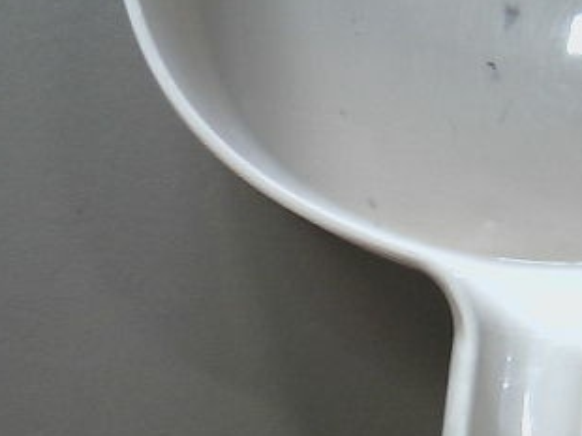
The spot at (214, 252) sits 24.5 centimeters from the camera.
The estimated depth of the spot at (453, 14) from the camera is 25.3 centimeters.
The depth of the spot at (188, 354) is 24.0 centimeters.
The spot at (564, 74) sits 25.0 centimeters from the camera.
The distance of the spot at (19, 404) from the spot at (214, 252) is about 6.7 centimeters.
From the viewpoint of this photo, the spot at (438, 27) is 25.2 centimeters away.
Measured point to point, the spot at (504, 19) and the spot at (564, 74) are 2.3 centimeters apart.
